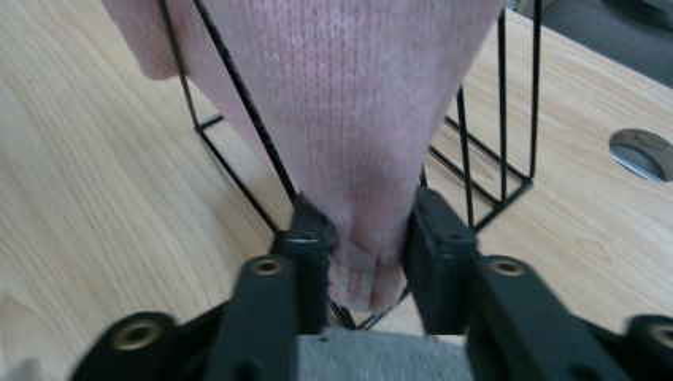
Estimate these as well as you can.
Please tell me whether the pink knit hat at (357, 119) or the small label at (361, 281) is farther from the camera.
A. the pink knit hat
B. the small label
B. the small label
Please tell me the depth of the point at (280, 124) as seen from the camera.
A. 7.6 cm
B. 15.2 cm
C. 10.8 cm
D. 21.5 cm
A. 7.6 cm
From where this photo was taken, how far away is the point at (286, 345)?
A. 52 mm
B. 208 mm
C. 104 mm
A. 52 mm
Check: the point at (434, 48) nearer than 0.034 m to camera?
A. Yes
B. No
B. No
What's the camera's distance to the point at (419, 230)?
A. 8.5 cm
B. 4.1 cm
A. 8.5 cm
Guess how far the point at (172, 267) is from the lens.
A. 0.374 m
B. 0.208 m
B. 0.208 m
